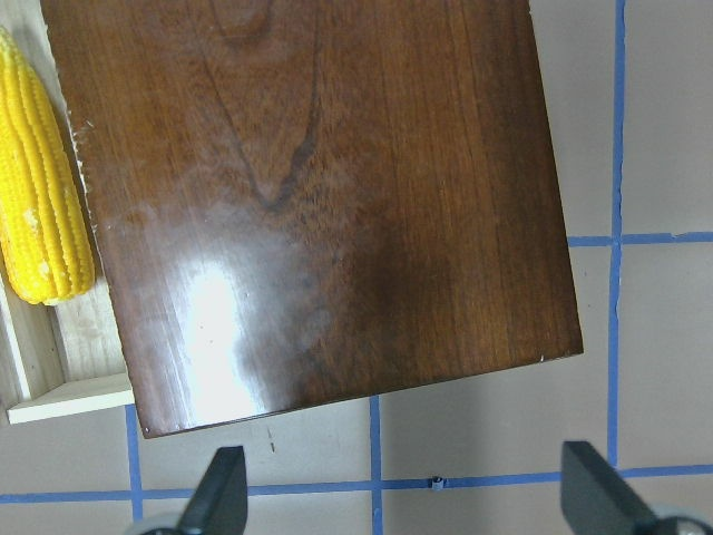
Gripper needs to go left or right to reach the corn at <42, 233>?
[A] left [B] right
A
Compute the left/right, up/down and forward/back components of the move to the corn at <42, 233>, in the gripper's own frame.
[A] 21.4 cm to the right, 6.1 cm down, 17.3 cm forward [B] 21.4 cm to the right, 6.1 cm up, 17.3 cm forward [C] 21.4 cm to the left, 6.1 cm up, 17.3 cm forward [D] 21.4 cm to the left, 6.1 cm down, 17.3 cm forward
C
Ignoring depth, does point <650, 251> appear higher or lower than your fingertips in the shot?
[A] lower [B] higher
B
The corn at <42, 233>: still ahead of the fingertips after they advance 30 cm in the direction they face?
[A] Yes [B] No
B
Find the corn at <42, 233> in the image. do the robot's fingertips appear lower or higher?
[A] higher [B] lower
B
